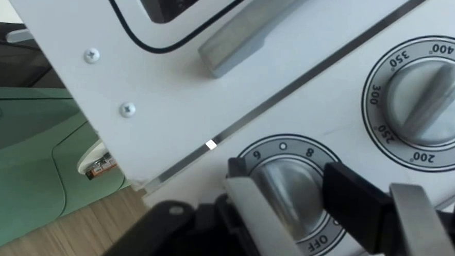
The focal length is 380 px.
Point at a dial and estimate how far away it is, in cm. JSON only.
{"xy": [435, 97], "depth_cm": 17.7}
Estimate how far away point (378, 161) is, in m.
0.184
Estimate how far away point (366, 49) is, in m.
0.187
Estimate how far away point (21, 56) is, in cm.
203.3
